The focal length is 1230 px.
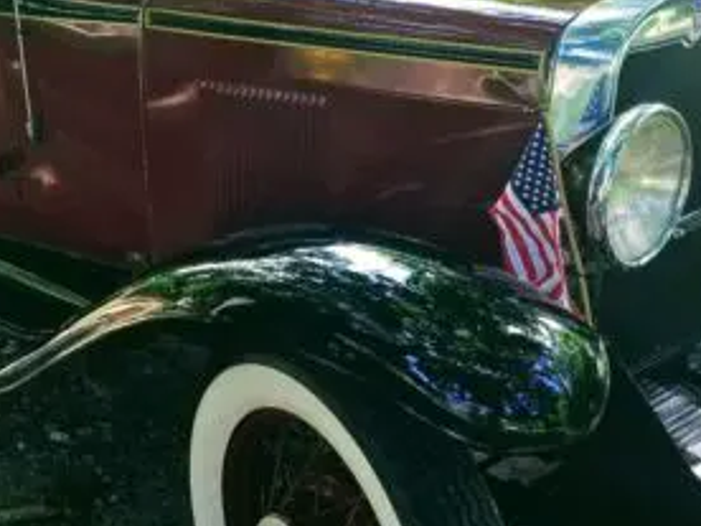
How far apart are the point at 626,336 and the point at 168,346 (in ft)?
3.52

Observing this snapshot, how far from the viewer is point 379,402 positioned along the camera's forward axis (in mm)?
2099

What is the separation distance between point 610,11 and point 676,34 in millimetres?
230

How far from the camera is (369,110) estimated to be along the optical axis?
8.11 feet

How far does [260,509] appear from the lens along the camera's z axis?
8.03ft

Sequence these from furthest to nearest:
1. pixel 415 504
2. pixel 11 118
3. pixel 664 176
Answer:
pixel 11 118 → pixel 664 176 → pixel 415 504

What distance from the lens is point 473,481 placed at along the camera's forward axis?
2.08m

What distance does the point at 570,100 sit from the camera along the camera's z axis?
2.28m

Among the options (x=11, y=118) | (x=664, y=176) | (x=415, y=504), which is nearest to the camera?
(x=415, y=504)

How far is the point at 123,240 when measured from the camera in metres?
2.98

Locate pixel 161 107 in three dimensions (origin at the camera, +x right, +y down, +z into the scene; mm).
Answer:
(-430, -352, 2752)

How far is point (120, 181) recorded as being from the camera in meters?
2.90

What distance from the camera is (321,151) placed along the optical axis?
2.56m

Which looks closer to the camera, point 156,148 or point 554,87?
point 554,87

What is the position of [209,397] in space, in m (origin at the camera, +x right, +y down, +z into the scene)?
(-0.27, 0.26, 2.35)

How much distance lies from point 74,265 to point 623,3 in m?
1.51

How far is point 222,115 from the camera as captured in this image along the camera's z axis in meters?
2.67

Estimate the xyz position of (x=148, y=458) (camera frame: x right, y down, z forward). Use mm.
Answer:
(-553, 534, 3327)

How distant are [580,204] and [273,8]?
2.48 feet

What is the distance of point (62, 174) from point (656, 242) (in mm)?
1430

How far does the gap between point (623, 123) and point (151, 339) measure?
3.34ft

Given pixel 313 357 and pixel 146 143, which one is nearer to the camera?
pixel 313 357

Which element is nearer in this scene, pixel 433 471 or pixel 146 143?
pixel 433 471
